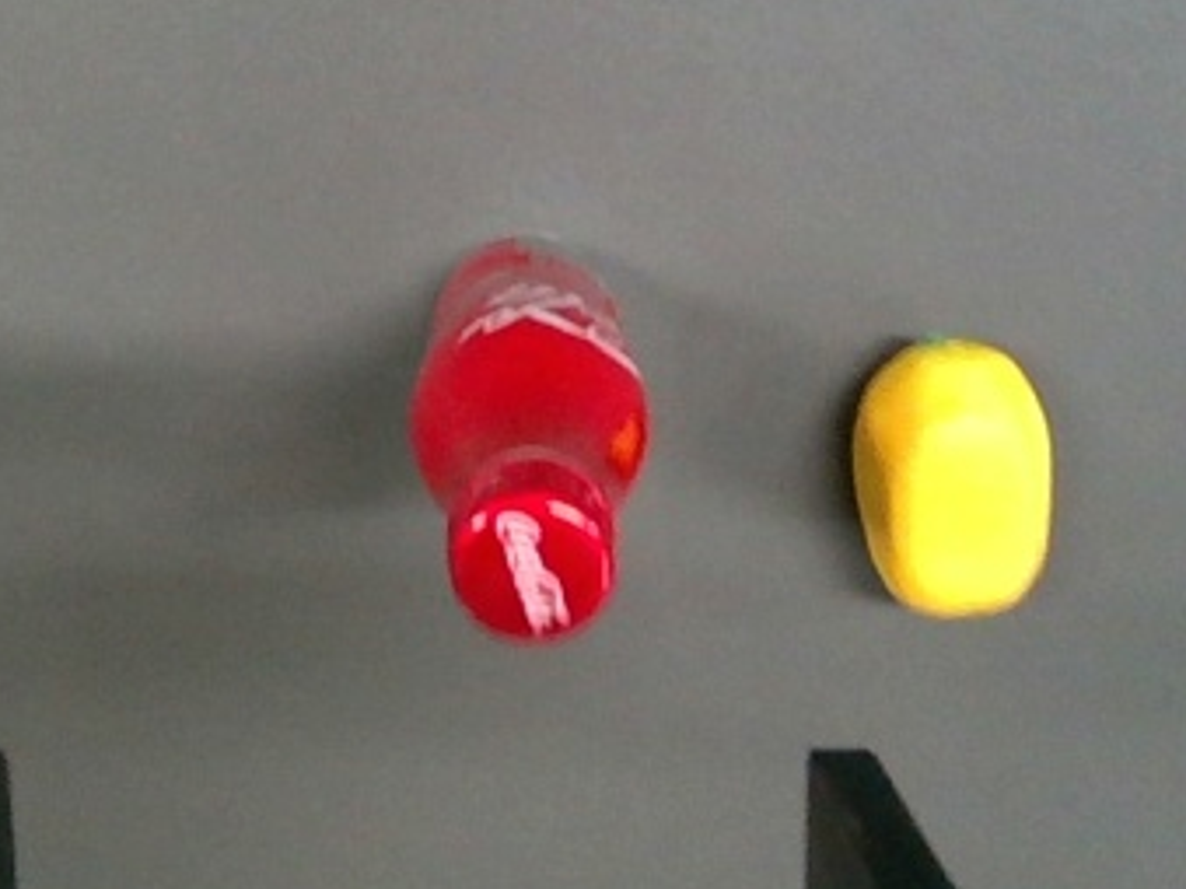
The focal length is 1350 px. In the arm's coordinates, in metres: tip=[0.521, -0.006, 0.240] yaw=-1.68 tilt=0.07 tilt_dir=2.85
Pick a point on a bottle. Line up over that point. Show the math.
Bottle: at (526, 425)
Spot straight below the gripper: (439, 466)
Gap right in the image ~ 0.018 m
Gap up in the image ~ 0.009 m
Image right, in the arm's axes = (cos(yaw), sin(yaw)) = (cos(-1.68), sin(-1.68)) = (-0.109, -0.994)
Image up, in the arm's axes = (-sin(yaw), cos(yaw)) = (0.994, -0.109)
Move = gap right * image right + gap up * image up = 0.018 * (-0.109, -0.994) + 0.009 * (0.994, -0.109) = (0.007, -0.019) m
New position = tip + move = (0.521, -0.006) + (0.007, -0.019) = (0.528, -0.025) m
Length of the move = sqrt(0.007**2 + (-0.019)**2) = 0.02025 m
Lined up to begin with (within 0.02 m)? 0.02025 >= 0.02, so no
